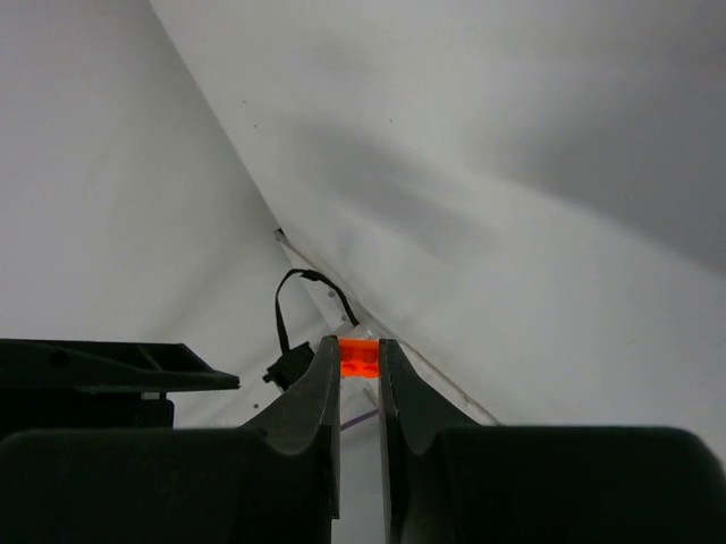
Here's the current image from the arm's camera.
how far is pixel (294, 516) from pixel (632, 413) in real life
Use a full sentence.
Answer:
Pixel (632, 413) and pixel (294, 516) sit about 24.9 centimetres from each other.
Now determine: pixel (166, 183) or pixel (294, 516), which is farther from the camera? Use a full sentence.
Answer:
Of the two, pixel (166, 183) and pixel (294, 516), the farther is pixel (166, 183).
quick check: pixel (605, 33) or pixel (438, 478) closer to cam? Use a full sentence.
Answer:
Of pixel (605, 33) and pixel (438, 478), the lower depth value goes to pixel (438, 478).
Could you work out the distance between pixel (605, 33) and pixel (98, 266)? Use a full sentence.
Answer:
The segment joining pixel (605, 33) and pixel (98, 266) has a length of 82.8 centimetres.
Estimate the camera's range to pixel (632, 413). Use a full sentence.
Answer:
The photo places pixel (632, 413) at a depth of 24.5 centimetres.
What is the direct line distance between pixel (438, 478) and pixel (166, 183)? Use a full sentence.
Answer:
In the real scene, pixel (438, 478) and pixel (166, 183) are separated by 81.9 centimetres, point to point.
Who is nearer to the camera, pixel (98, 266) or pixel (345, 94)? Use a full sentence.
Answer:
Checking pixel (98, 266) against pixel (345, 94), the one with less depth is pixel (345, 94).
